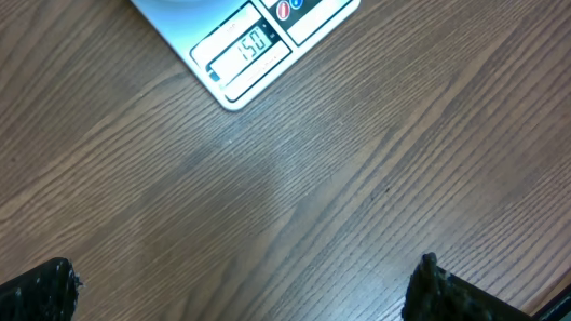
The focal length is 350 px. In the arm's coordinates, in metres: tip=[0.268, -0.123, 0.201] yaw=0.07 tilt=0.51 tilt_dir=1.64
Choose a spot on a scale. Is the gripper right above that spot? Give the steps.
Scale: pixel (240, 27)
Spot straight below the gripper: (245, 206)
Gap right in the picture ≈ -0.007 m
Gap up in the picture ≈ 0.148 m
Picture right, in the arm's axes = (cos(yaw), sin(yaw)) = (cos(0.07), sin(0.07)) = (0.998, 0.070)
Picture up, in the arm's axes = (-sin(yaw), cos(yaw)) = (-0.070, 0.998)
Move = gap right * picture right + gap up * picture up = -0.007 * (0.998, 0.070) + 0.148 * (-0.070, 0.998) = (-0.017, 0.147) m
Goal = tip + move = (0.268, -0.123) + (-0.017, 0.147) = (0.251, 0.024) m
Distance to move = sqrt((-0.017)^2 + 0.147^2) = 0.148 m
Lined up (within 0.02 m)? 0.148 >= 0.02, so no
